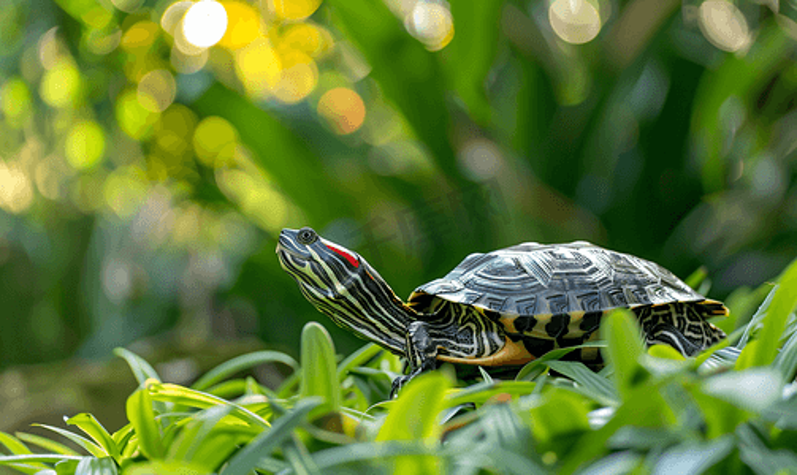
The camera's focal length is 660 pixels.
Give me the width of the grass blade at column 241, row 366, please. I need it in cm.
I'd estimate 0.8 centimeters.
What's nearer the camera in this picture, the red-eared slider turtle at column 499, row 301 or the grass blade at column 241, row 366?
The red-eared slider turtle.
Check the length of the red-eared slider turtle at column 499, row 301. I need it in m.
0.232 meters or so.
